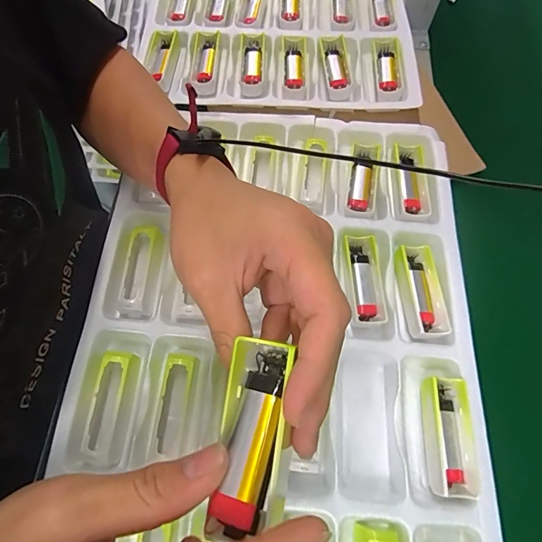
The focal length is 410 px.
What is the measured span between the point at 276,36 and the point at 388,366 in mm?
388

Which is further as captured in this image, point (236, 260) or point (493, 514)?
point (493, 514)

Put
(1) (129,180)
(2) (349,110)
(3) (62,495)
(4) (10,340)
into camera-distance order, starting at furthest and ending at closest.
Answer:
(2) (349,110), (1) (129,180), (4) (10,340), (3) (62,495)

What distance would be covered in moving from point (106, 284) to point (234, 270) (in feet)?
0.70

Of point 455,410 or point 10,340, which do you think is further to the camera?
point 455,410

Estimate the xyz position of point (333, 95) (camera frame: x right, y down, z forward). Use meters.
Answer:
(0.070, -0.197, 0.444)

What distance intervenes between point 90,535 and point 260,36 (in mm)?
488

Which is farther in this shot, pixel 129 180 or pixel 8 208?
pixel 129 180

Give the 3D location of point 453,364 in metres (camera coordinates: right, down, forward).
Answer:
(0.146, 0.073, 0.344)

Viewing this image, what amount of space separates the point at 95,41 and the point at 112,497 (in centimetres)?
31.1

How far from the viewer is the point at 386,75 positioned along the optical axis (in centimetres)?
45.3

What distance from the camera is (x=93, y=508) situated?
0.480 ft

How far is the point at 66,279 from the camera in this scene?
32.1 cm

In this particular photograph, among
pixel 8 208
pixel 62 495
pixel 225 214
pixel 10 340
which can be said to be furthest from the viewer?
pixel 10 340

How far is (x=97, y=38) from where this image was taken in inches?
11.98

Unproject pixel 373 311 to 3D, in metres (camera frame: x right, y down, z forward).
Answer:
(0.088, 0.033, 0.361)

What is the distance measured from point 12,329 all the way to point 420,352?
11.63 inches

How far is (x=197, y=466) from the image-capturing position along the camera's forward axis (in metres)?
0.16

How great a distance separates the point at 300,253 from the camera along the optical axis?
16.6 centimetres

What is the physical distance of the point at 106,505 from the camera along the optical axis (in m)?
0.15

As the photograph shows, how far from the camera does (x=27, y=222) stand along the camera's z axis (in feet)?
0.79

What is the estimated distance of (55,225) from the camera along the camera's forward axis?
268 mm

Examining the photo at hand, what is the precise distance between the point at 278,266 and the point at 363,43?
1.345 ft
